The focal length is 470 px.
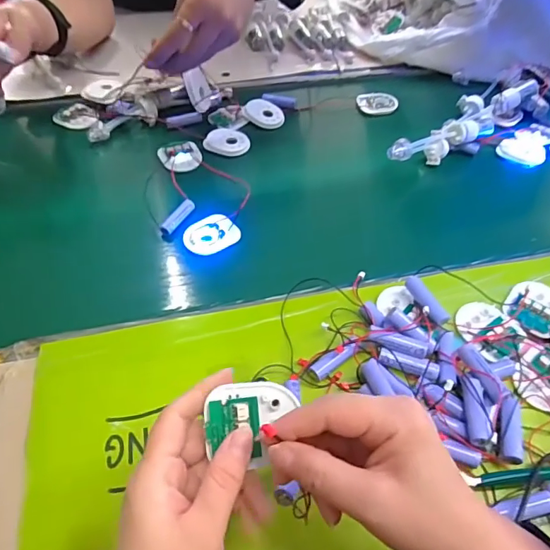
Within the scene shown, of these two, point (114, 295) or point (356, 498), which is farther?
point (114, 295)

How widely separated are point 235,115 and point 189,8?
185mm

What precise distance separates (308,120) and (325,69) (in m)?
0.12

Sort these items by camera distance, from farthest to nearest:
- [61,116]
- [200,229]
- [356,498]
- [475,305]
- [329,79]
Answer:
[329,79] → [61,116] → [200,229] → [475,305] → [356,498]

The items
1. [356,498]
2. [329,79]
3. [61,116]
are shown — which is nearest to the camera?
[356,498]

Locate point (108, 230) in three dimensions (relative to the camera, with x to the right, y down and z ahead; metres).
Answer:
(-0.237, -0.063, 0.675)

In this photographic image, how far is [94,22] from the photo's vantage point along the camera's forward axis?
0.82 metres

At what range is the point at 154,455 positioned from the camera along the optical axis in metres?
0.25

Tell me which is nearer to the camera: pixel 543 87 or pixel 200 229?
pixel 200 229

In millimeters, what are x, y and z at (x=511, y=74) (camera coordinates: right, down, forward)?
(371, -314, 730)

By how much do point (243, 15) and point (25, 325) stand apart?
45.9 centimetres

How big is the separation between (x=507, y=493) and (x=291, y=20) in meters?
0.80

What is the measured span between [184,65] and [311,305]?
0.31 metres

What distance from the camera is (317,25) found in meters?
0.83

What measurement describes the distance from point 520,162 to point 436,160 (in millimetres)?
118

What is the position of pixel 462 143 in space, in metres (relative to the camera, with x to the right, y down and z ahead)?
(0.241, -0.168, 0.599)

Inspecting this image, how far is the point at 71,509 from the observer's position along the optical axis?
1.085 ft

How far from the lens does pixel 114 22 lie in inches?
33.13

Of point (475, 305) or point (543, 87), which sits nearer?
point (475, 305)

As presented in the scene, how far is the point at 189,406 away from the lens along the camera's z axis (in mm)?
273

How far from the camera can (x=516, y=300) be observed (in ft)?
1.41

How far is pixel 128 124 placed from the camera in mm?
657

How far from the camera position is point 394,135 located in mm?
865
